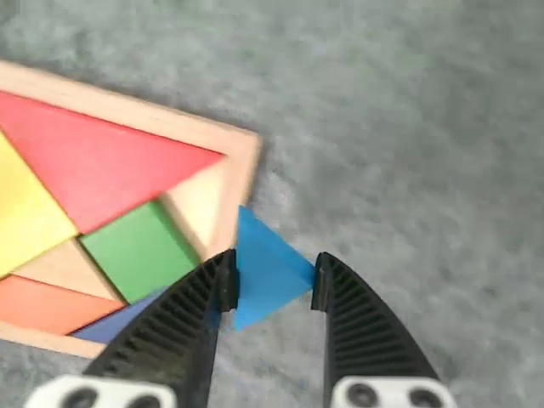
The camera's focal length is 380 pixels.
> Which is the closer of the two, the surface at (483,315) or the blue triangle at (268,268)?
the blue triangle at (268,268)
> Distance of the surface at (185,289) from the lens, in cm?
about 11 centimeters
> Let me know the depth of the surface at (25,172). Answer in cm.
about 16 centimeters
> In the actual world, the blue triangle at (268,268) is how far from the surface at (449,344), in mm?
about 124 millimeters
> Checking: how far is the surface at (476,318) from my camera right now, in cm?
about 19 centimeters
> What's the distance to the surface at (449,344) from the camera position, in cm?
about 19 centimeters
